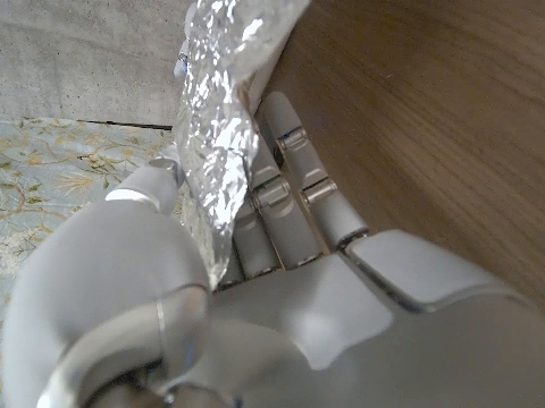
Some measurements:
Q1. Depth-wise, which is further back, the point at <436, 42> or the point at <266, 73>?
A1. point at <266, 73>

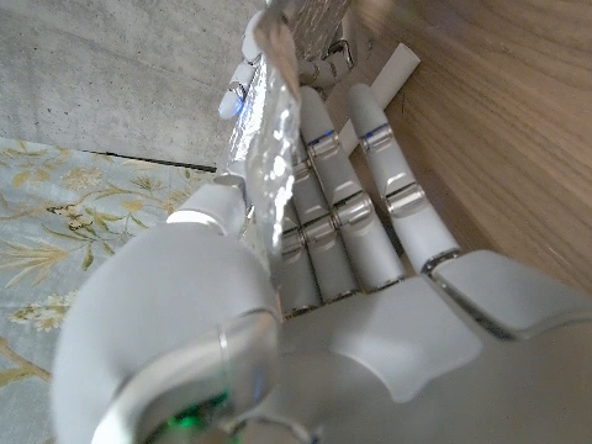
Q2. Depth-wise, which is further back, the point at <11, 343> or the point at <485, 37>?
A2. point at <11, 343>

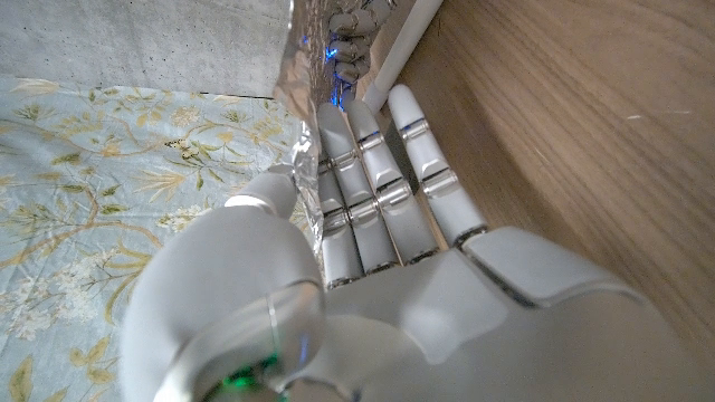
Q3. Depth-wise, which is further back, the point at <163, 222> or the point at <439, 125>?
A3. point at <163, 222>

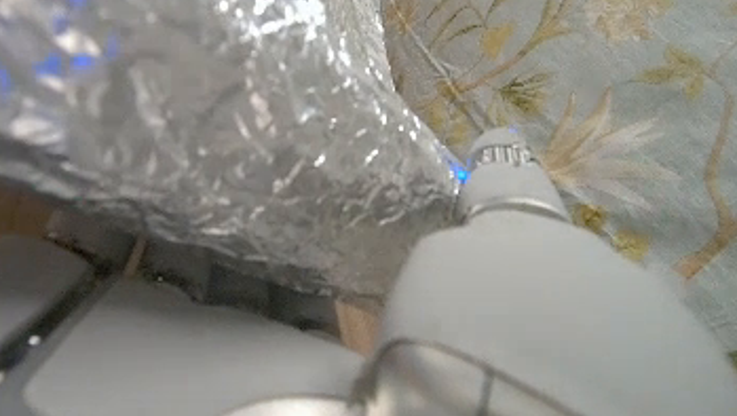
Q4. Depth-wise, which is further back, the point at <731, 250> or the point at <463, 74>?
A4. point at <463, 74>

